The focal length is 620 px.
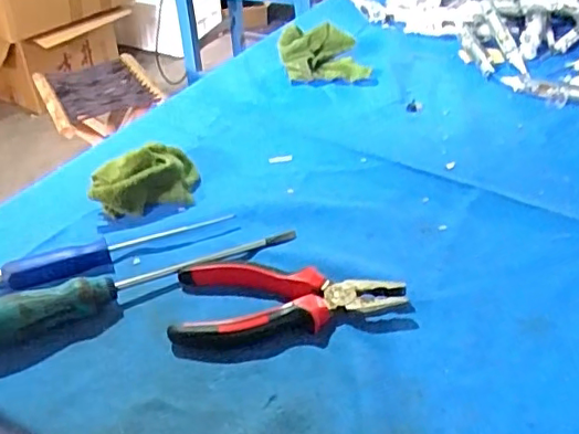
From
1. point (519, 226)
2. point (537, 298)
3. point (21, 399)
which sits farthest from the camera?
point (519, 226)

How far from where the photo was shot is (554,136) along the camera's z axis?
2.039ft

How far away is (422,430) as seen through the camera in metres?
0.355

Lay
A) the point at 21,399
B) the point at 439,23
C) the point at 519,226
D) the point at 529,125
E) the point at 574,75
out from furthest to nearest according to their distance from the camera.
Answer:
the point at 439,23, the point at 574,75, the point at 529,125, the point at 519,226, the point at 21,399

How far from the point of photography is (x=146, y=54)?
2.442 metres

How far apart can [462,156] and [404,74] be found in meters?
0.192

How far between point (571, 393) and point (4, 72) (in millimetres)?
2138

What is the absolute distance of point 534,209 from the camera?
523 millimetres

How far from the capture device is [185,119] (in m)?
0.670

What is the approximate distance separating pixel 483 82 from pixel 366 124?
0.174 meters

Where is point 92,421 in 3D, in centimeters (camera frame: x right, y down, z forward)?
(-11.7, 12.1, 36.9)

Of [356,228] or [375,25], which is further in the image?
[375,25]

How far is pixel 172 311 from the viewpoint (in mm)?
444

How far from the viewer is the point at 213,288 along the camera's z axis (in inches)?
17.96

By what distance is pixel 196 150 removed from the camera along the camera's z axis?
0.616 metres

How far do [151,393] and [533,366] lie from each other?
0.785ft

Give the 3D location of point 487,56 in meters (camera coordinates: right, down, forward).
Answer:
(0.237, -0.191, 0.745)

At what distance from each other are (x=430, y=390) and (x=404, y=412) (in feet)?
0.078

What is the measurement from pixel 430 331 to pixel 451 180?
0.587 ft

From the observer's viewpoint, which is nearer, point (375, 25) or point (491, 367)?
point (491, 367)

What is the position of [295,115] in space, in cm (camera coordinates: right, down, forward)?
(0.7, -11.1, 68.6)

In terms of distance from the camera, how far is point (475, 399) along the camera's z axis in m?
0.370

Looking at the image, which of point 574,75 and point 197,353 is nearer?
point 197,353
